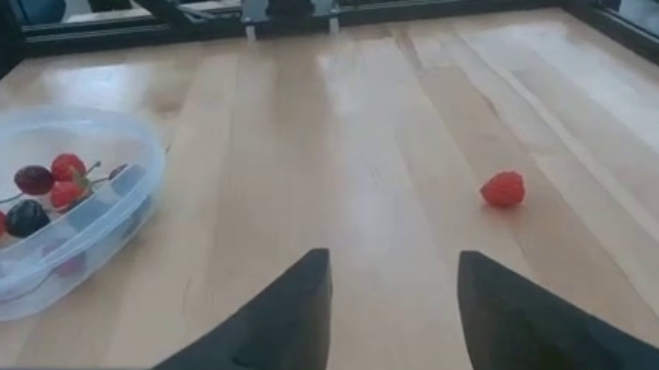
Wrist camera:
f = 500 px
(1) How far should the hand move laterally to line up with the container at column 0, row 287?
Solution: Left 184 millimeters
(2) How much farther forward along the tool axis is the container than the fingertips?
Solution: Approx. 119 millimeters
